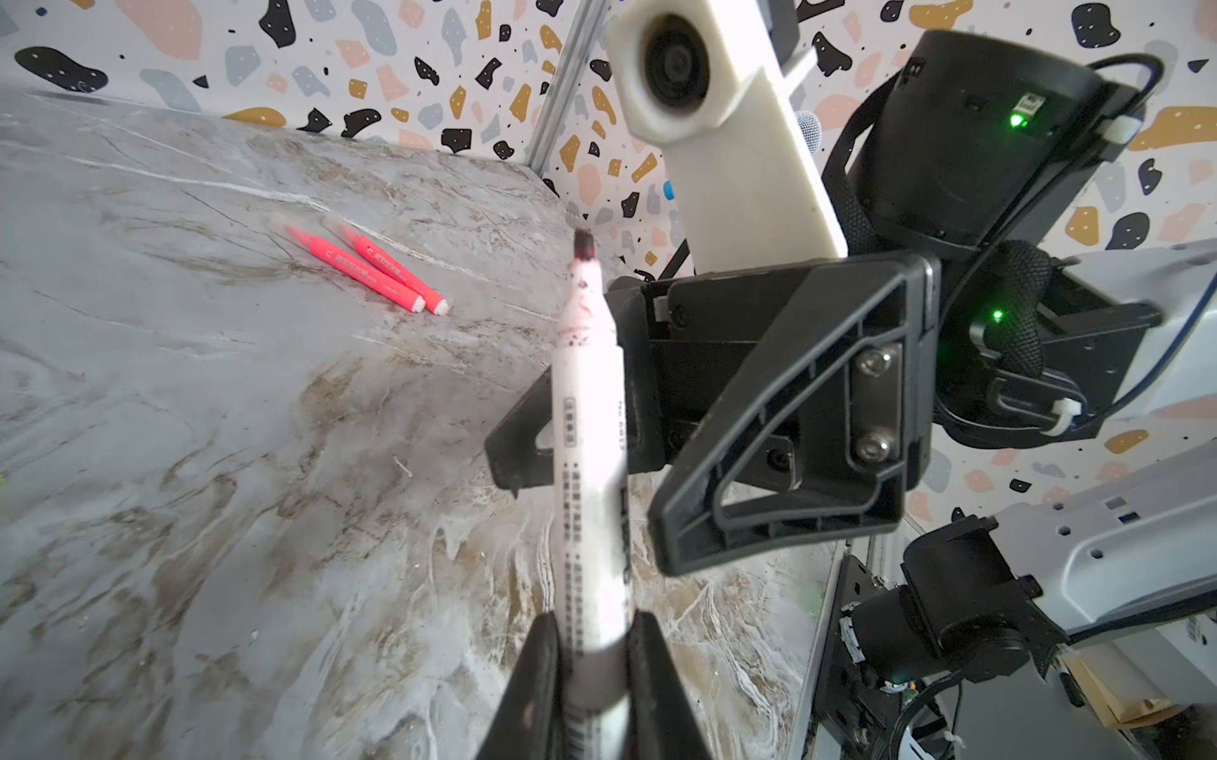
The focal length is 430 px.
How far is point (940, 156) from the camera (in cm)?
14.8
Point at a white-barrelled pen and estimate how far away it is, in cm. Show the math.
Pixel: (589, 539)
Endpoints: (556, 496), (626, 493)
Span in the image = √((626 − 556)² + (496 − 493)²) = 70 px
Physical span ≈ 1.4 cm
Depth = focal length × physical span ÷ span in the image = 430 × 1.4 ÷ 70 = 8.6 cm
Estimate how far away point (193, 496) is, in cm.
21.9
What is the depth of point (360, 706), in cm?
20.2
